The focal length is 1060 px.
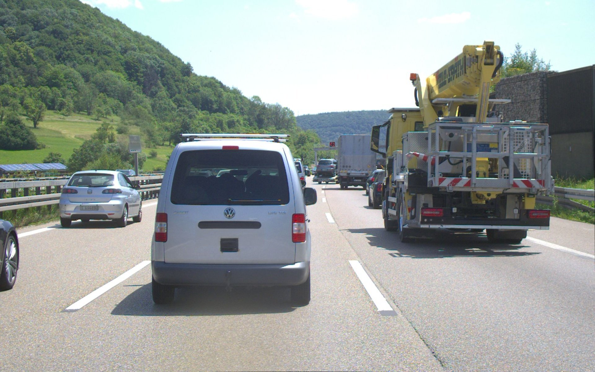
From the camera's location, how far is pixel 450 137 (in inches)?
816

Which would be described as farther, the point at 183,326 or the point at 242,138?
the point at 242,138

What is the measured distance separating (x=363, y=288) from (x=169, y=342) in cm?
481

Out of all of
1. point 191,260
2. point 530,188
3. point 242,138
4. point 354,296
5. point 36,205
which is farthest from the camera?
point 36,205

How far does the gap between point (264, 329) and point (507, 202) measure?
10.8 meters

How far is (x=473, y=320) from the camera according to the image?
10660mm

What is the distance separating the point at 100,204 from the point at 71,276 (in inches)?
443

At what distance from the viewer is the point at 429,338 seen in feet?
31.3

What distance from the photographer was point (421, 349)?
8938 mm

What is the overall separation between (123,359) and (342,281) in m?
6.20

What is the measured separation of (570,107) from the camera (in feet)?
161

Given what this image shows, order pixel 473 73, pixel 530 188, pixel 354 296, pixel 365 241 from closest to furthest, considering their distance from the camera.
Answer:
pixel 354 296 → pixel 530 188 → pixel 473 73 → pixel 365 241

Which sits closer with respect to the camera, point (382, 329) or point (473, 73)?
point (382, 329)

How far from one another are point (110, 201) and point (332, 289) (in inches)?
533

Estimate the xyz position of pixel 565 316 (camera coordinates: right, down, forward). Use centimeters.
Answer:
(277, 137, 1091)

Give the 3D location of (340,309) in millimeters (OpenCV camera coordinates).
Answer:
(473, 1340, 11236)

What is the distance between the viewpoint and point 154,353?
8.76 metres

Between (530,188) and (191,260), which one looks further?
(530,188)

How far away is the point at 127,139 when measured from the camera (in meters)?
52.9

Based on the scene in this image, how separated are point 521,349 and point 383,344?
1167 mm

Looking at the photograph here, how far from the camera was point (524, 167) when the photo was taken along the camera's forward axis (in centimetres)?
1827

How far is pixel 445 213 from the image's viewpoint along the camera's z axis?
18636mm

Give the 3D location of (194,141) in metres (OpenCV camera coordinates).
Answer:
(-1.19, -0.48, 12.52)
